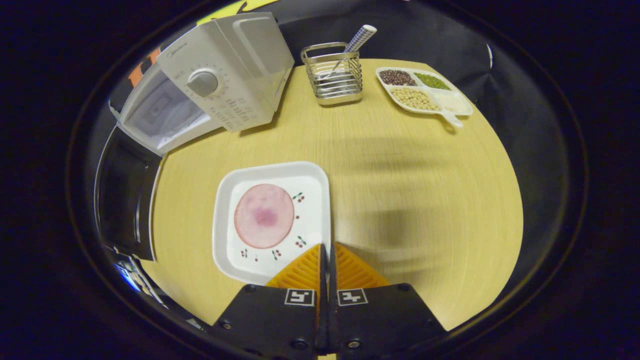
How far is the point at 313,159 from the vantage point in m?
0.194

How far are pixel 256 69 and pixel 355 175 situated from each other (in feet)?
0.688

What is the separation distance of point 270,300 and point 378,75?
13.99 inches

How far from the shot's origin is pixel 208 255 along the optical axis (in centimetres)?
17.2

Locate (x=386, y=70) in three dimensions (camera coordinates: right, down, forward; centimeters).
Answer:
(12.8, -25.4, 22.1)

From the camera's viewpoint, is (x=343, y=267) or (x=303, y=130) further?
(x=303, y=130)

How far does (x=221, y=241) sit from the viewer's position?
0.160 m

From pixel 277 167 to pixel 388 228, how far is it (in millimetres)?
144

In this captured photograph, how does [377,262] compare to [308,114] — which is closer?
[377,262]

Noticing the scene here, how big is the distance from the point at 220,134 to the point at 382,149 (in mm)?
296

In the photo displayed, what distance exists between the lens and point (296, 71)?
11.71 inches

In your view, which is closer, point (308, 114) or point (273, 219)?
point (273, 219)

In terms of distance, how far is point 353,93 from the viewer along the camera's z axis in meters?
0.201

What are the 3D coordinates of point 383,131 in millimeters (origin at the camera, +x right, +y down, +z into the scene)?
(81, -76, 189)

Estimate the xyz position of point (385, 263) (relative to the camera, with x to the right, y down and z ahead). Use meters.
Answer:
(0.064, 0.091, 0.133)

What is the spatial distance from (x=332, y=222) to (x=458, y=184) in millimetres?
164

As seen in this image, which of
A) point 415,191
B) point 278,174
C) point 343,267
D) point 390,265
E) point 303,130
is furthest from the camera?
point 303,130

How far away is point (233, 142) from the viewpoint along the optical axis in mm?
241

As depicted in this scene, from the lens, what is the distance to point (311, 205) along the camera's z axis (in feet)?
0.553

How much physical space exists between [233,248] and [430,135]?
0.309m

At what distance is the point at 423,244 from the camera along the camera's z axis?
13.1 cm

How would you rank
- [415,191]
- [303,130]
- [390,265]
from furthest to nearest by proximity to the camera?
[303,130] → [415,191] → [390,265]

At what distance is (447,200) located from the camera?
14.1cm
